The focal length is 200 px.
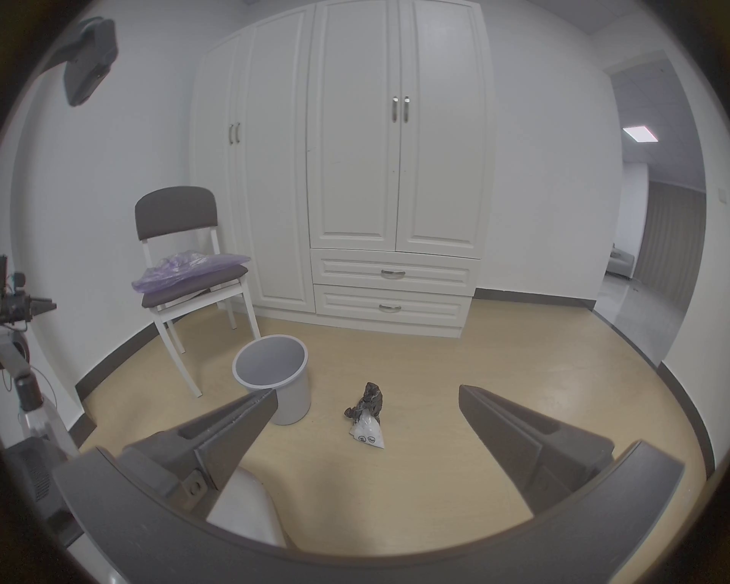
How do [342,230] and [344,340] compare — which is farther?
[344,340]

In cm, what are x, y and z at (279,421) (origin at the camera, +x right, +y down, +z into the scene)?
(-27.4, 41.1, 52.8)

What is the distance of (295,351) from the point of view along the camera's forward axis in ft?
2.057

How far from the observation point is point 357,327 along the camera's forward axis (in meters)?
1.068

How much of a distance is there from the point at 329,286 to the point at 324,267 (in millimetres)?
101

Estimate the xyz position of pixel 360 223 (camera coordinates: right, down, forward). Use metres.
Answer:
(-0.021, -0.301, 0.829)

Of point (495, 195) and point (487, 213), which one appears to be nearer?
point (487, 213)

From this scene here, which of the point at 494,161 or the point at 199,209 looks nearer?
the point at 494,161

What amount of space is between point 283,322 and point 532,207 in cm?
188.7

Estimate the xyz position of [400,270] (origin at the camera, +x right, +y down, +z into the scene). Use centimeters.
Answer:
(16.3, -10.2, 88.5)

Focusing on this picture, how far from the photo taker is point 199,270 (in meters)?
0.534

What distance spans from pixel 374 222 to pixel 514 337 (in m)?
1.033

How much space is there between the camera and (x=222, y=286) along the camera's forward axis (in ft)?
2.088

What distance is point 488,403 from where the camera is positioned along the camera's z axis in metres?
0.067

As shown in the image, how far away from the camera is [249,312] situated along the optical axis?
0.728 meters

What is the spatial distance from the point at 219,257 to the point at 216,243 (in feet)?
1.044

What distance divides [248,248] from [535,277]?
2.045m

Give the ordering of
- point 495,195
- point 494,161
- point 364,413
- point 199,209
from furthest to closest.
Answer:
1. point 495,195
2. point 199,209
3. point 494,161
4. point 364,413

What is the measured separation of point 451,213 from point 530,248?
101.5 cm

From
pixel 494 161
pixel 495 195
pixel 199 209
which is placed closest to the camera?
pixel 494 161

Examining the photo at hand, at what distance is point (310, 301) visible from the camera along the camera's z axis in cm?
103.9

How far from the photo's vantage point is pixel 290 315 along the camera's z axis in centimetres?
111.2

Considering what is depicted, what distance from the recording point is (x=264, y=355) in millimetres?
619
